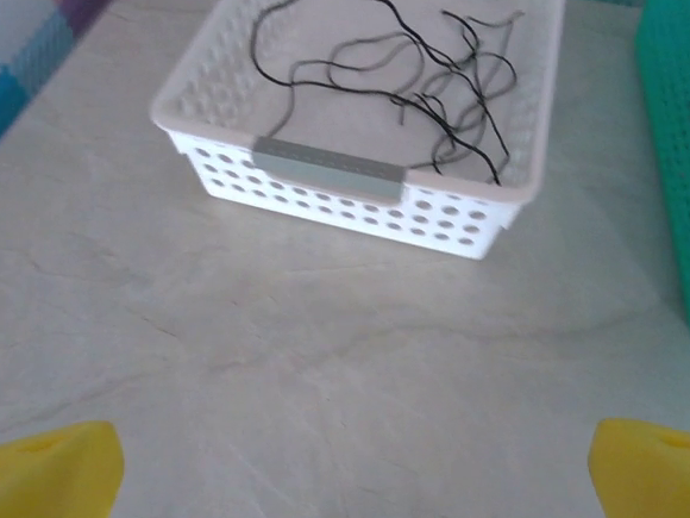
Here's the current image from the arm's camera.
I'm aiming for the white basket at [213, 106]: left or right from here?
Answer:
The white basket at [213, 106] lies to the gripper's left.
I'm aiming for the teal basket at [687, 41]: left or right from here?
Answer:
The teal basket at [687, 41] lies to the gripper's right.
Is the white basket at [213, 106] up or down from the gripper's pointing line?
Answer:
To aim directly at the white basket at [213, 106], the end effector must shift, in its own frame, up.
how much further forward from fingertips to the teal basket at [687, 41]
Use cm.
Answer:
The gripper's remaining advance to be level with the teal basket at [687, 41] is 26.1 centimeters.
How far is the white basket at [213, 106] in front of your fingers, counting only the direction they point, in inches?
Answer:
The fingertips would draw level with the white basket at [213, 106] after a forward move of 9.9 inches.
